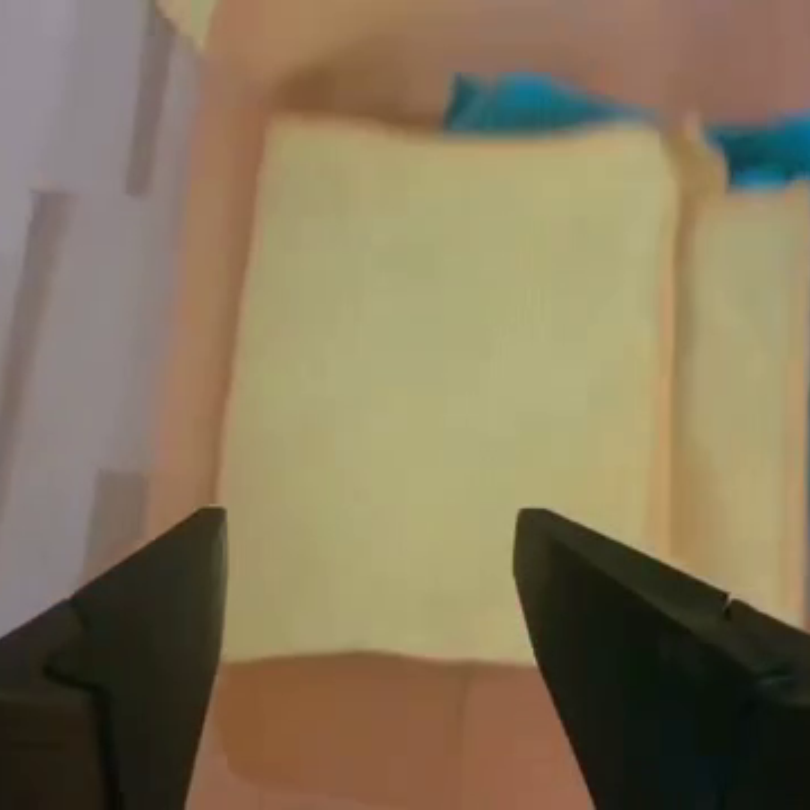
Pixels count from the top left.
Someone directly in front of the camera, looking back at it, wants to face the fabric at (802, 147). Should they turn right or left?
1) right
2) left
2
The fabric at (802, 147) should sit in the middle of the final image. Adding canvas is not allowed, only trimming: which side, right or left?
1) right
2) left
2
